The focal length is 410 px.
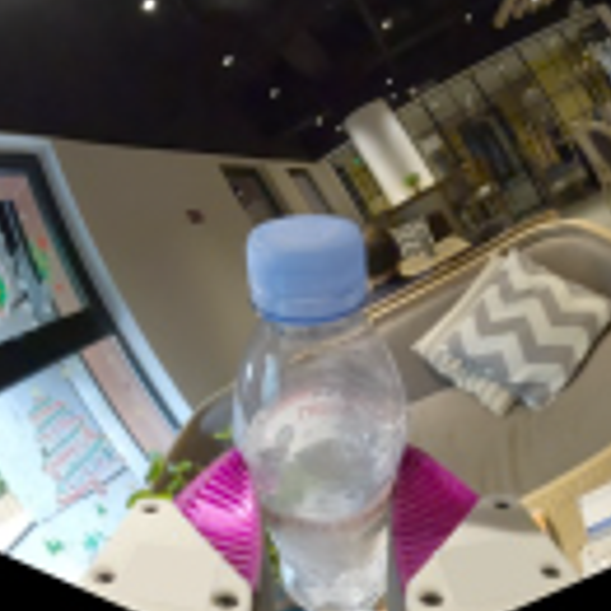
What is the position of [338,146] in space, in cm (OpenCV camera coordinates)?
(46.8, -233.2, 568.2)

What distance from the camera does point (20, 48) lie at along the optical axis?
53.49 inches

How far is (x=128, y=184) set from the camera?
2.240m

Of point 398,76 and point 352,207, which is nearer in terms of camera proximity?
point 398,76

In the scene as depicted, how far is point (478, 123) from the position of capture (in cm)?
499.8

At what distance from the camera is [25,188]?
157.9cm

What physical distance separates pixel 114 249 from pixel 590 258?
6.698 feet

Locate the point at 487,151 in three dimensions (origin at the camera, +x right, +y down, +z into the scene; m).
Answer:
(2.561, -2.156, 5.055)

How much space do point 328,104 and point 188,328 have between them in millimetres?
3754

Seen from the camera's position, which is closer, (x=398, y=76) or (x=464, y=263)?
(x=464, y=263)

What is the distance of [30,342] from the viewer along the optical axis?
4.421 ft

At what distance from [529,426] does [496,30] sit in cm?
579.7

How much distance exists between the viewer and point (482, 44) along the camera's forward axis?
14.518 ft

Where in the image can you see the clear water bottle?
[324, 417]

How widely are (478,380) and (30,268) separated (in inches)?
70.41

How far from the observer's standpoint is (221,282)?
2718 mm

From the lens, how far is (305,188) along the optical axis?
5.565 meters

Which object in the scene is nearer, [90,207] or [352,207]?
[90,207]
